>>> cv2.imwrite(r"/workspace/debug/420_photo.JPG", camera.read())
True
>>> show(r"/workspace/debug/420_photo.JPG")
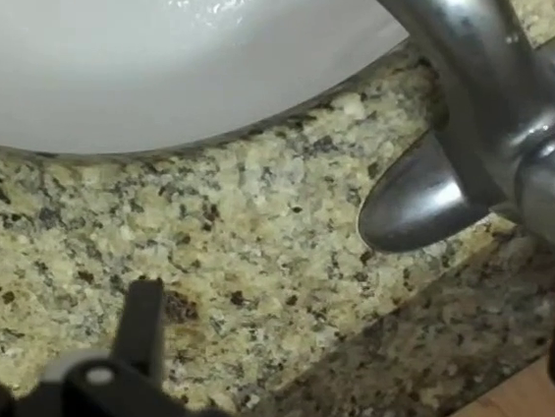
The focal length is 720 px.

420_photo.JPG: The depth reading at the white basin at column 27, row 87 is 33 cm.
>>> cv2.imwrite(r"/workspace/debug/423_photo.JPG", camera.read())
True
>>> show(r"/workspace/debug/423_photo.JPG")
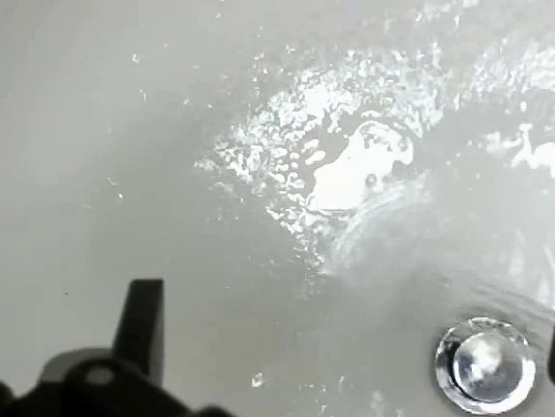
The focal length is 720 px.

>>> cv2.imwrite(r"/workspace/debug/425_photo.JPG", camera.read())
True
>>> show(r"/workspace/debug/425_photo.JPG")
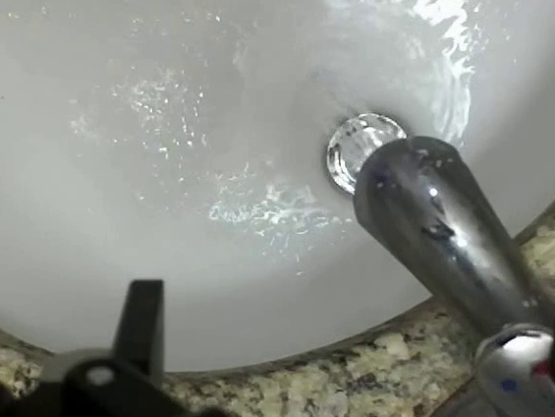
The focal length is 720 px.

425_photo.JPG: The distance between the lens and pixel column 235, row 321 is 37 cm.
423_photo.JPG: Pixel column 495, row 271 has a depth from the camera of 32 cm.
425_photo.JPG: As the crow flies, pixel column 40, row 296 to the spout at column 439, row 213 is 22 cm.
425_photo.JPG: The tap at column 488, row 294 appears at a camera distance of 25 cm.
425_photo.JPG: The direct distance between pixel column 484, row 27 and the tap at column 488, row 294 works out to 16 cm.
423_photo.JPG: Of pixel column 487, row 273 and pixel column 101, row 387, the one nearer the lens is pixel column 101, row 387.
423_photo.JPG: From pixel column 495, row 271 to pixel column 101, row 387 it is 25 cm.
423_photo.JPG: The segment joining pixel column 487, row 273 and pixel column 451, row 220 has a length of 3 cm.
